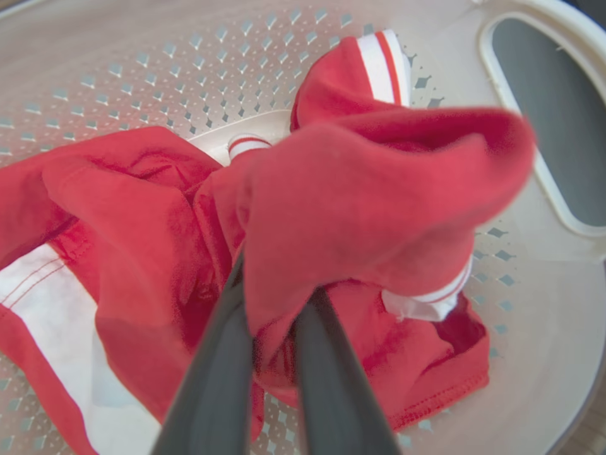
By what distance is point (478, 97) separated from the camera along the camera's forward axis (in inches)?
5.59

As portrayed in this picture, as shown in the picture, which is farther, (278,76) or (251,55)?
(278,76)

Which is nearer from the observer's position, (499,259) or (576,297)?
(576,297)

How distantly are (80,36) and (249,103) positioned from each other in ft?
0.37

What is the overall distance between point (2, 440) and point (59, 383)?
0.106 feet

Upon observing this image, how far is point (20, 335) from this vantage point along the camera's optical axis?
149mm

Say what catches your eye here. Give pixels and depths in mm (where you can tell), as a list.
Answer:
- soft red-and-white clothing (384, 195)
- basket (566, 353): 138 mm

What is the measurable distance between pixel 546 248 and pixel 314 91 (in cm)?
13.0

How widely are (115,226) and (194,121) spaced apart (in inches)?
3.70

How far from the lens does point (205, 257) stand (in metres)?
0.14

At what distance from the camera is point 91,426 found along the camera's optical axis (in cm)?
15.6

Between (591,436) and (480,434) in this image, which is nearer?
(591,436)

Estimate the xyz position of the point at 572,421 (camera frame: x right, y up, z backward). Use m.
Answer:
(0.107, -0.077, -0.124)

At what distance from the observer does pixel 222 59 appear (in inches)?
6.04

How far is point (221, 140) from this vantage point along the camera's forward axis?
0.23m

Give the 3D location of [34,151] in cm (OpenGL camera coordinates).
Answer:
(-13.0, 3.7, -13.6)

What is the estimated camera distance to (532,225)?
0.15m

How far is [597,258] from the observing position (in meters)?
0.13
